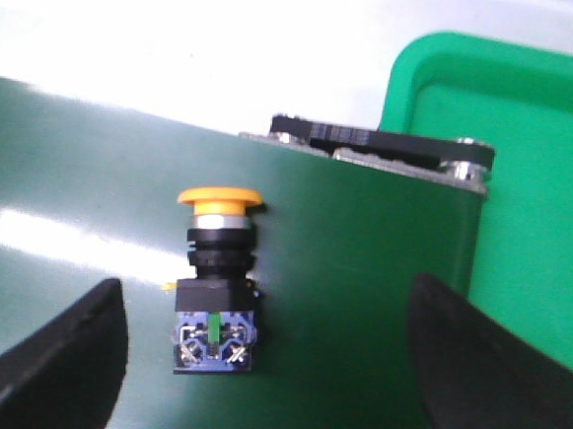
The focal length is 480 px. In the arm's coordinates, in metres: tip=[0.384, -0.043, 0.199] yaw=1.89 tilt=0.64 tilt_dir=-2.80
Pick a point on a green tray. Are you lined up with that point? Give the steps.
Green tray: pixel (514, 98)
Spot straight below the gripper: (281, 317)
Error right in the image ≈ 0.158 m
Error up in the image ≈ 0.140 m
Image right, in the arm's axes = (cos(yaw), sin(yaw)) = (cos(1.89), sin(1.89)) = (-0.314, 0.949)
Image up, in the arm's axes = (-sin(yaw), cos(yaw)) = (-0.949, -0.314)
Move = error right * image right + error up * image up = 0.158 * (-0.314, 0.949) + 0.140 * (-0.949, -0.314) = (-0.182, 0.106) m
Goal = tip + move = (0.384, -0.043) + (-0.182, 0.106) = (0.202, 0.063) m
Distance to move = sqrt((-0.182)^2 + 0.106^2) = 0.211 m
Lined up (within 0.02 m)? 0.211 >= 0.02, so no
